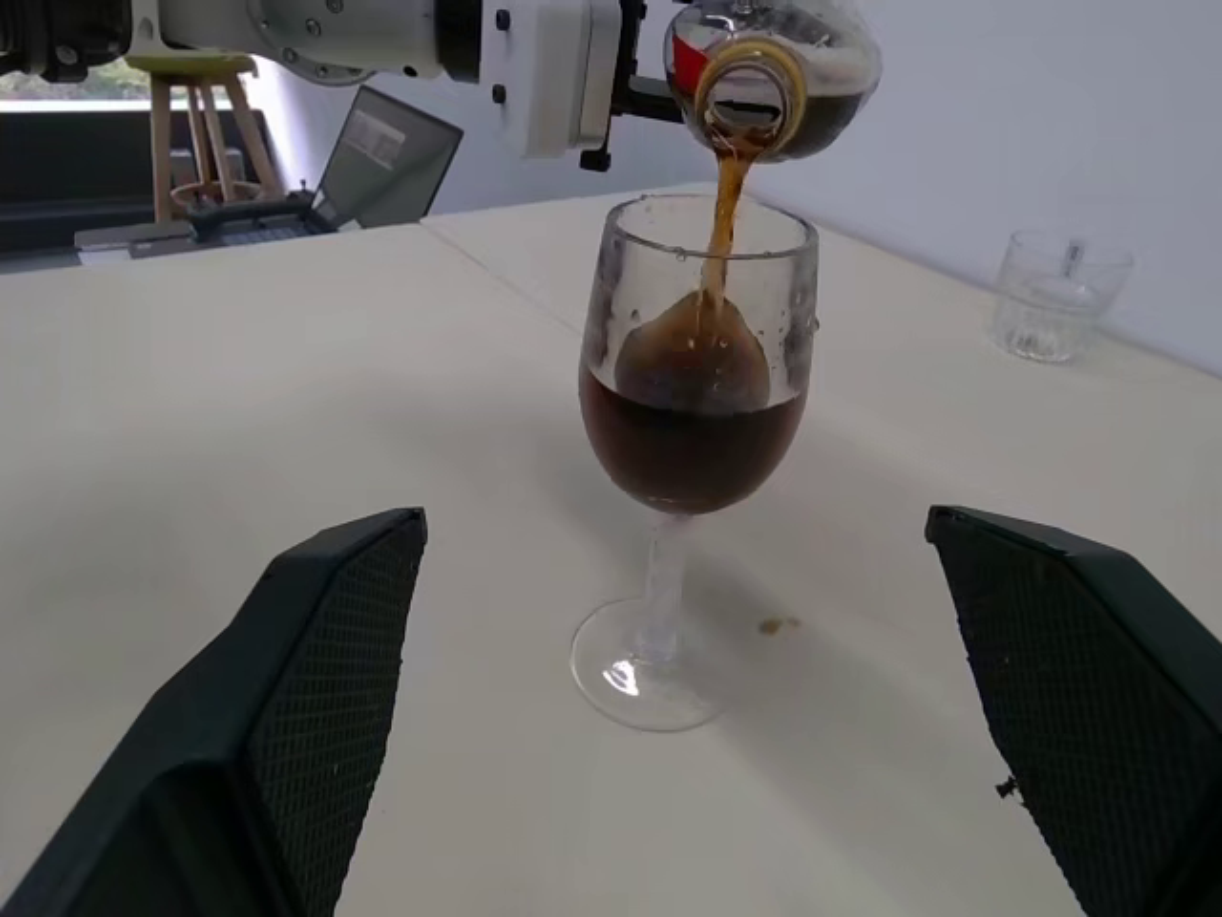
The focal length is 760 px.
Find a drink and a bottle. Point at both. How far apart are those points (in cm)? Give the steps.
Drink: at (690, 463), depth ≈ 21.5 cm
Bottle: at (770, 77), depth ≈ 19.9 cm
Offset in the image plane ≈ 10.4 cm
Depth offset = 21.5 - 19.9 = 1.6 cm
Distance = √(offset in the image plane² + depth offset²) = √(10.4² + 1.6²) = 10.5 cm
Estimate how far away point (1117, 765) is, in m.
0.067
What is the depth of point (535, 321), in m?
0.550
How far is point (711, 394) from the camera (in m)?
0.206
